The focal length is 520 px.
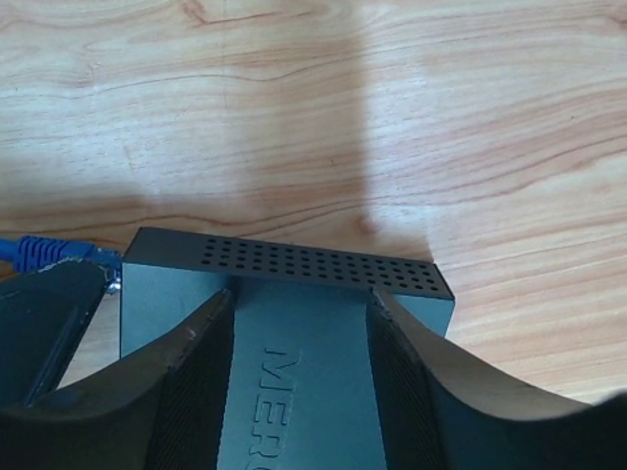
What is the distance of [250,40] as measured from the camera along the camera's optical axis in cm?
14.5

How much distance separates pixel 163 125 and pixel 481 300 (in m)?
0.124

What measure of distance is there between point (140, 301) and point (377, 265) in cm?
7.4

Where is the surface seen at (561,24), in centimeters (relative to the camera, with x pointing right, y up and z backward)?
(7.1, 6.0, -14.8)

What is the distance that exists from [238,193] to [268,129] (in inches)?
0.89

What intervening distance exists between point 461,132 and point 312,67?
0.164 ft

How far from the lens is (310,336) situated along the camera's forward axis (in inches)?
6.23

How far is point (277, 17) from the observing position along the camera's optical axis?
14.3 cm

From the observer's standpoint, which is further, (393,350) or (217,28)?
(217,28)

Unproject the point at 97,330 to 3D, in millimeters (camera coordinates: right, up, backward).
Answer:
(-77, -34, -182)

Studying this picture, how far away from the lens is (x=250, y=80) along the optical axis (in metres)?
0.149

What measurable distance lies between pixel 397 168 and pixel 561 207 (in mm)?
58

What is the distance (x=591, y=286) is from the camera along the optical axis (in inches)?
7.33

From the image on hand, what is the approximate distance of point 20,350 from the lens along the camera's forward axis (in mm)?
129

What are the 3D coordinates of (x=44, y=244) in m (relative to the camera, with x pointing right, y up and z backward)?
(-0.082, -0.003, -0.155)

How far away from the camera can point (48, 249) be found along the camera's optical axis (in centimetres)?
15.5

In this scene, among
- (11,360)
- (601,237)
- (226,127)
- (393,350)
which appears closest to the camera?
(393,350)

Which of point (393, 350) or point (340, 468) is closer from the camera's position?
point (393, 350)

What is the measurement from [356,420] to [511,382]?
9.8cm

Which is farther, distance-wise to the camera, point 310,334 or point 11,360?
point 310,334

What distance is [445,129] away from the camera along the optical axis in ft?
0.522

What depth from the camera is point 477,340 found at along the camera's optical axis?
193 millimetres

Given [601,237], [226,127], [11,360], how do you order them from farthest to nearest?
[601,237] > [226,127] > [11,360]
